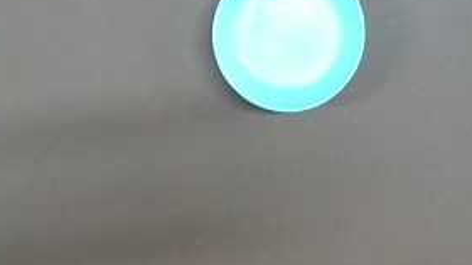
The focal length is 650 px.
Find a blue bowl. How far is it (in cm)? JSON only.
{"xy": [290, 32], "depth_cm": 54.6}
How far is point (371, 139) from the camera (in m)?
0.574
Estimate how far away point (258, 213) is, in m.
0.596
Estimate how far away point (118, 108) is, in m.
0.573
